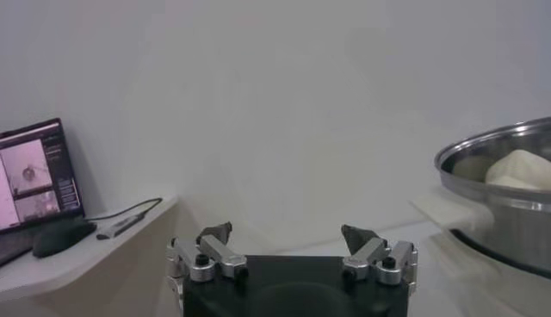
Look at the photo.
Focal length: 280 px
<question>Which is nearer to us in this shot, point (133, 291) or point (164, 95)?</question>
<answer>point (164, 95)</answer>
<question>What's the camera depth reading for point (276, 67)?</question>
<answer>62.3 centimeters</answer>
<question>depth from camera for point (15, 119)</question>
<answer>70.4 centimeters</answer>
